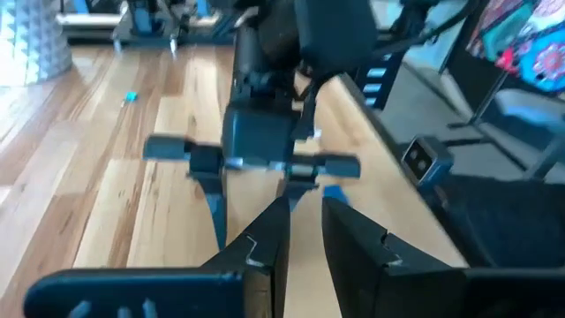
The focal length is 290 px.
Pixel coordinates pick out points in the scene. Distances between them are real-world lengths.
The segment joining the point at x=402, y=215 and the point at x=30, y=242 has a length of 37.0 cm.
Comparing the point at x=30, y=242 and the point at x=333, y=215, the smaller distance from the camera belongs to the point at x=333, y=215.
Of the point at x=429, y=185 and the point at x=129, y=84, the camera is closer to the point at x=429, y=185.
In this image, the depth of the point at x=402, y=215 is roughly 31.8 cm.
